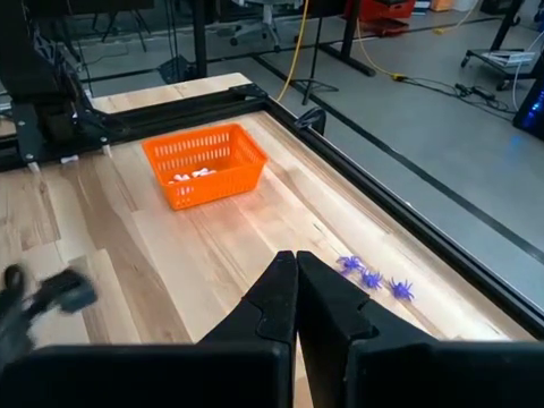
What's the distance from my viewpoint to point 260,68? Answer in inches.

118.7in

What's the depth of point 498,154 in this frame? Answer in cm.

231.4cm

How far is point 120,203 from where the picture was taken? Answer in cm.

50.4cm

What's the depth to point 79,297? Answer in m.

0.297m

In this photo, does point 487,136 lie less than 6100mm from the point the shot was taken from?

Yes

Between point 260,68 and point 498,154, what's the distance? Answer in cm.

185.4cm

